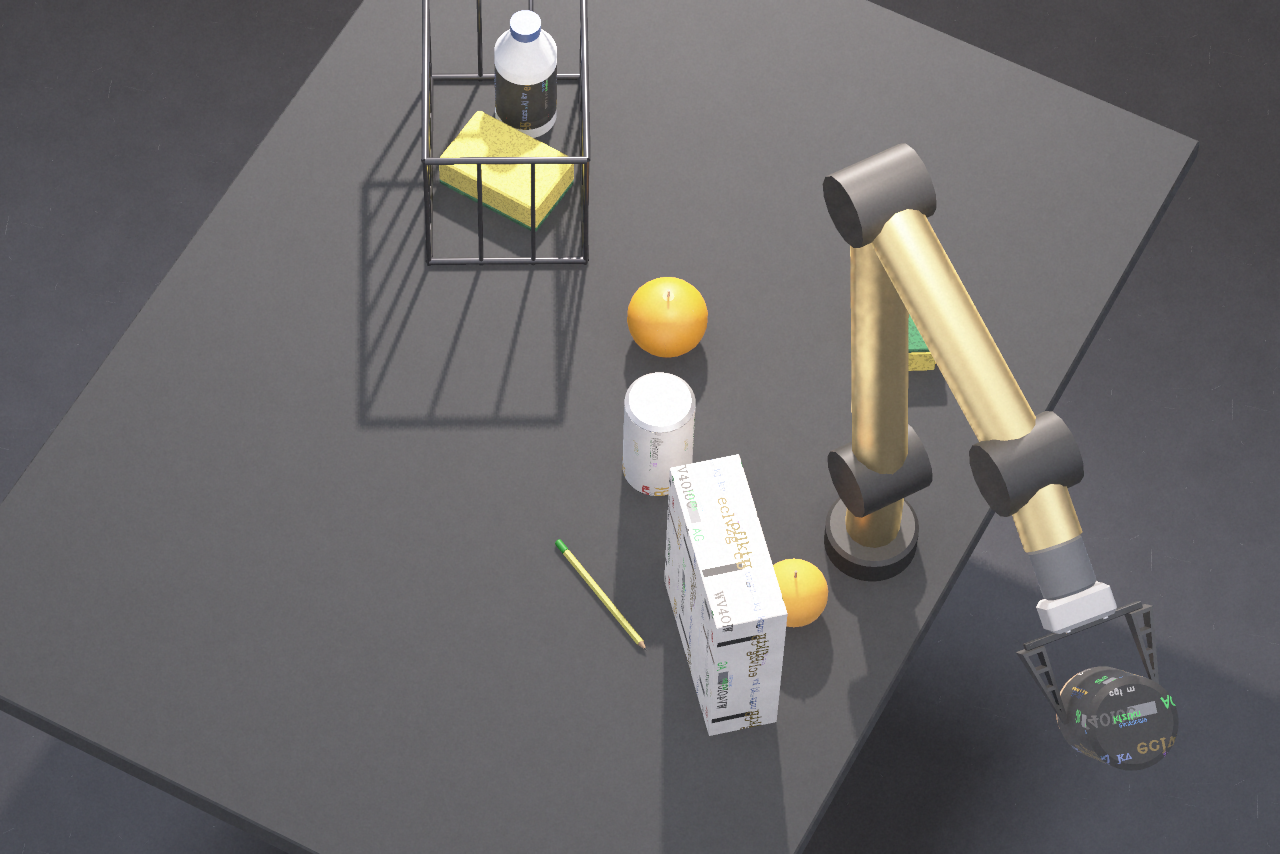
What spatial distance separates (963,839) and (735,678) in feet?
2.640

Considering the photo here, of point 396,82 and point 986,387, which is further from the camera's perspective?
point 396,82

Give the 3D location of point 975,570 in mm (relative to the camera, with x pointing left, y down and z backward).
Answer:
(-374, 160, -4605)

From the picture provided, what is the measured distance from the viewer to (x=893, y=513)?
380.7 cm

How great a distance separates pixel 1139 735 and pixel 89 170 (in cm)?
187.7

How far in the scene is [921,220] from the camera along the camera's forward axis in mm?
3474

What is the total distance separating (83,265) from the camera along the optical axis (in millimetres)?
4800

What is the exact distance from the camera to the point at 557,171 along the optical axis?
13.340 feet

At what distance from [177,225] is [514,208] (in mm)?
879

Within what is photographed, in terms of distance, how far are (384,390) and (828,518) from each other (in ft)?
1.482

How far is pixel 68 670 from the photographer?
3.803 meters

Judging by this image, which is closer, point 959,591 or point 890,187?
point 890,187

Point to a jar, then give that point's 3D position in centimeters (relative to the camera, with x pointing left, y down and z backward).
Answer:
(1118, 718), at (-39.7, 24.2, -342.8)

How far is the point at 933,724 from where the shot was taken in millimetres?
4500

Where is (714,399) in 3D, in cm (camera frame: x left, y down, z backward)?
(-7.2, -2.6, -397.5)

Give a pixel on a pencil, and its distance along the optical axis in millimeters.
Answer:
[600,593], 3850 millimeters

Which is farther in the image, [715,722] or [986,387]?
[715,722]

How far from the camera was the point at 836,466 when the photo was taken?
12.377 ft

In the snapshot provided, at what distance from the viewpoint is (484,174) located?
13.328 feet
